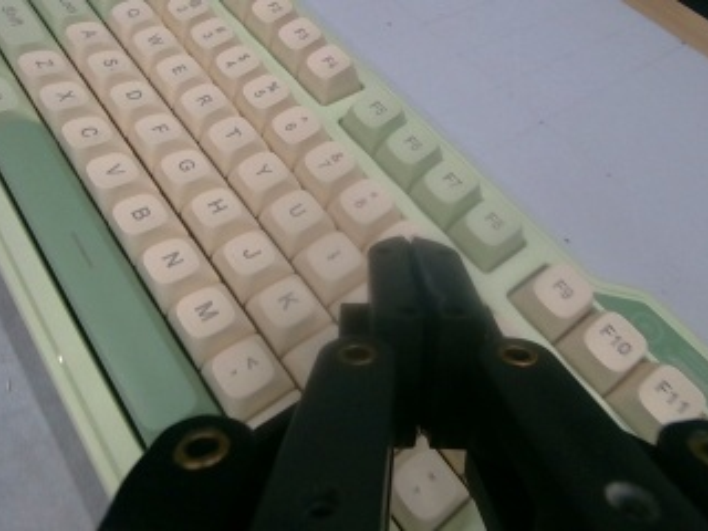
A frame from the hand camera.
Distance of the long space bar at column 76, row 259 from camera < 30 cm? yes
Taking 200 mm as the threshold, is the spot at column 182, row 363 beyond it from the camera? no
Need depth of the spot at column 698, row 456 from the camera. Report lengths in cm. 5.6 cm
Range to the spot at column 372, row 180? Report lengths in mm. 151 mm
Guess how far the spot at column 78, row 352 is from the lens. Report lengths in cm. 12.5 cm
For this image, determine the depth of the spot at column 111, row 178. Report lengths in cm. 14.5 cm
